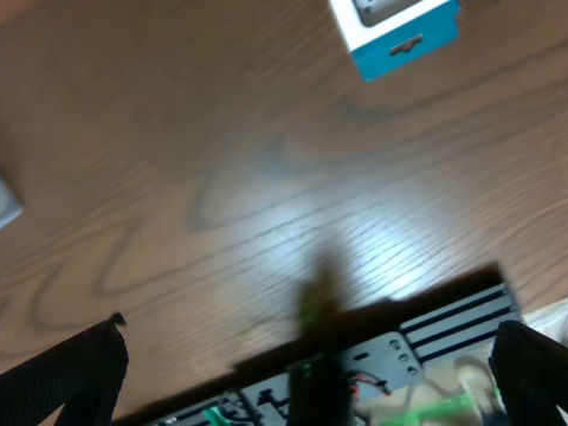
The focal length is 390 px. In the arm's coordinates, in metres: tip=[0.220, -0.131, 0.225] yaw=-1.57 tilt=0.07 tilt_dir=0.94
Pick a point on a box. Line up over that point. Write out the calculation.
Box: pixel (394, 30)
Where the gripper would land: (324, 144)
Offset right in the picture ~ 0.047 m
Offset up in the picture ~ 0.084 m
Picture right, in the arm's axes = (cos(yaw), sin(yaw)) = (cos(-1.57), sin(-1.57)) = (0.001, -1.000)
Picture up, in the arm's axes = (-sin(yaw), cos(yaw)) = (1.000, 0.001)
Move = offset right * picture right + offset up * picture up = 0.047 * (0.001, -1.000) + 0.084 * (1.000, 0.001) = (0.084, -0.047) m
New position = tip + move = (0.220, -0.131) + (0.084, -0.047) = (0.304, -0.178) m
Distance to move = sqrt(0.084**2 + (-0.047)**2) = 0.096 m
Lined up before moving (within 0.02 m)? 0.096 >= 0.02, so no
